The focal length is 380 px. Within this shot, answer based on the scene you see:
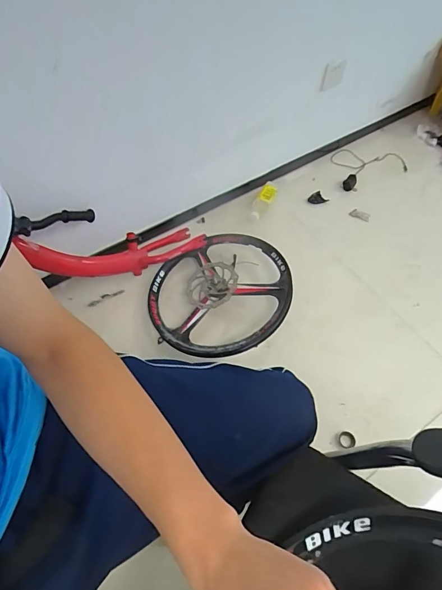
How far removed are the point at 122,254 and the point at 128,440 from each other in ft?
2.769

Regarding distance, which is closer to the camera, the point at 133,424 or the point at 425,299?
the point at 133,424

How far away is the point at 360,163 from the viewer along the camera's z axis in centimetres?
158.1

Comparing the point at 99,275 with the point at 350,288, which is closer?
the point at 99,275

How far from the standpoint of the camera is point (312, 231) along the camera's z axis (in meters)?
1.362

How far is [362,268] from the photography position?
1.299m

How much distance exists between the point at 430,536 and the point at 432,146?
1672 mm

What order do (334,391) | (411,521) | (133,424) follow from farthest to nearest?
1. (334,391)
2. (411,521)
3. (133,424)

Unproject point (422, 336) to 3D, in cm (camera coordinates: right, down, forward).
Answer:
(60.2, 12.3, 114.8)

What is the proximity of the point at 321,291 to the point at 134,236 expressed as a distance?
581 millimetres

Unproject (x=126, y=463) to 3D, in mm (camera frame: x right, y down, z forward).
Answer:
(-77, 137, 313)

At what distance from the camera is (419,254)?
137.8 centimetres

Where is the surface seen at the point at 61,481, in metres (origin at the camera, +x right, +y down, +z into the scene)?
(-0.176, 0.206, 0.425)

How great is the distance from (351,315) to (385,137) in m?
0.831

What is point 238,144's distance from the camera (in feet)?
3.555

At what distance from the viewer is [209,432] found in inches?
18.29

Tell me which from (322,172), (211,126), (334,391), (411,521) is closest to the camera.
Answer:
(411,521)

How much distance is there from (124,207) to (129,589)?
0.874 metres

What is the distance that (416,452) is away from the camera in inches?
14.92

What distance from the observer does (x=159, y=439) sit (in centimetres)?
32.0

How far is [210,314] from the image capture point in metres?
1.193

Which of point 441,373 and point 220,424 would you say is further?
point 441,373

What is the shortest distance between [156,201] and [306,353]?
596 millimetres
